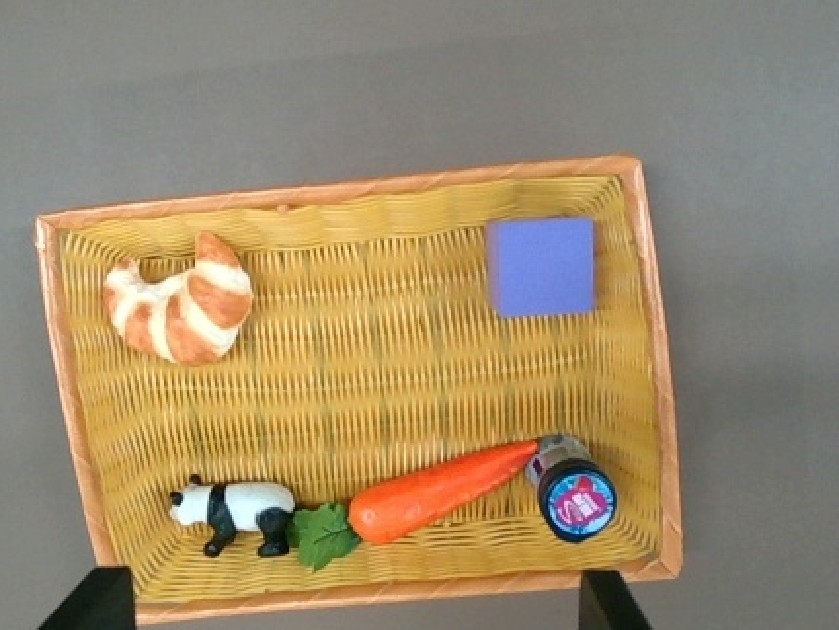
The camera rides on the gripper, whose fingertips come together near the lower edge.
1. Which horizontal and vertical shift centers the end effector on the croissant in cm?
Left 13.7 cm / up 3.8 cm.
2. Which horizontal and vertical shift centers the end effector on the block in cm?
Right 9.6 cm / up 8.0 cm.
3. Along the approach direction, how far is the tray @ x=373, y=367 past the fingertips in cm?
39.1 cm.
4. Tell me the along-axis distance from the gripper's tips to the croissant. Measure in cm.
34.4 cm.
5. How far forward until the jaws are level with the block in cm?
32.5 cm.
